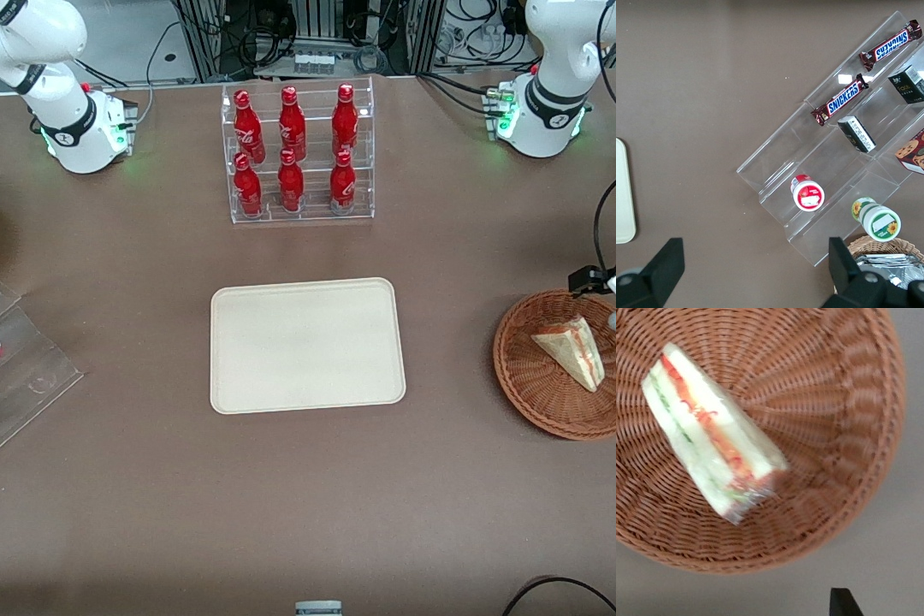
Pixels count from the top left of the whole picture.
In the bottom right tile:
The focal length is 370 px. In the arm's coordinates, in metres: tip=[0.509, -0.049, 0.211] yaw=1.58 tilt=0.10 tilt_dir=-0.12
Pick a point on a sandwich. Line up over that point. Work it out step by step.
Sandwich: at (713, 433)
Spot straight below the gripper: (733, 521)
Gap right in the picture ≈ -0.013 m
Gap up in the picture ≈ 0.055 m
Picture right, in the arm's axes = (cos(yaw), sin(yaw)) = (cos(1.58), sin(1.58)) = (-0.009, 1.000)
Picture up, in the arm's axes = (-sin(yaw), cos(yaw)) = (-1.000, -0.009)
Move = gap right * picture right + gap up * picture up = -0.013 * (-0.009, 1.000) + 0.055 * (-1.000, -0.009) = (-0.055, -0.013) m
Target = tip + move = (0.509, -0.049) + (-0.055, -0.013) = (0.454, -0.062) m
Distance to move = sqrt((-0.055)^2 + (-0.013)^2) = 0.057 m
Lined up to begin with (within 0.02 m)? 0.057 >= 0.02, so no
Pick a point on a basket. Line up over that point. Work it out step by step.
Basket: at (825, 354)
Spot straight below the gripper: (733, 521)
Gap right in the picture ≈ 0.076 m
Gap up in the picture ≈ 0.109 m
Picture right, in the arm's axes = (cos(yaw), sin(yaw)) = (cos(1.58), sin(1.58)) = (-0.009, 1.000)
Picture up, in the arm's axes = (-sin(yaw), cos(yaw)) = (-1.000, -0.009)
Move = gap right * picture right + gap up * picture up = 0.076 * (-0.009, 1.000) + 0.109 * (-1.000, -0.009) = (-0.110, 0.075) m
Target = tip + move = (0.509, -0.049) + (-0.110, 0.075) = (0.399, 0.026) m
Distance to move = sqrt((-0.110)^2 + 0.075^2) = 0.133 m
Lined up to begin with (within 0.02 m)? 0.133 >= 0.02, so no
